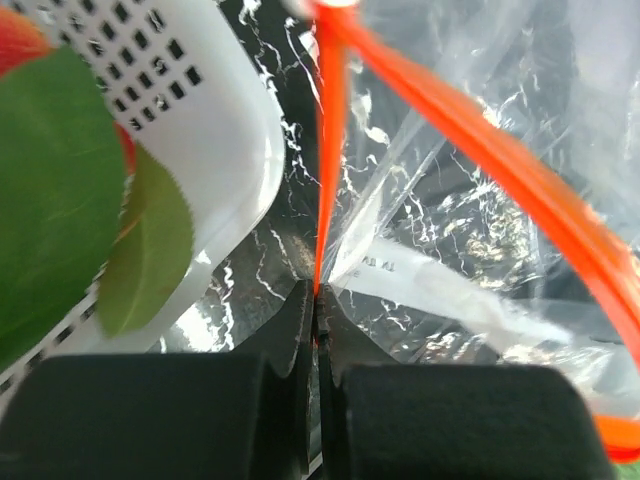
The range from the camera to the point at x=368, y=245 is 32 cm.
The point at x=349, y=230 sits 31 cm from the camera.
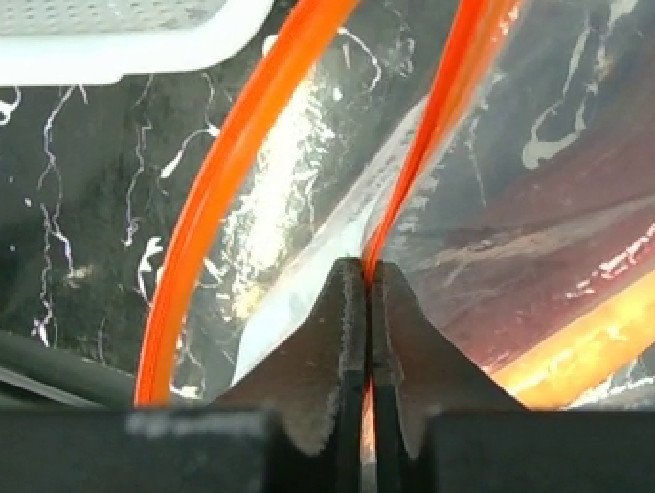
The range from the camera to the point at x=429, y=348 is 10 cm.
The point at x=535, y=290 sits 31 cm from the camera.
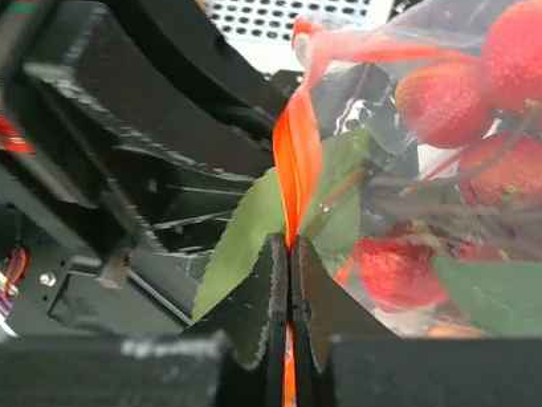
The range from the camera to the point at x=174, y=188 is 17 cm.
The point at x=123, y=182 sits 15 cm from the camera.
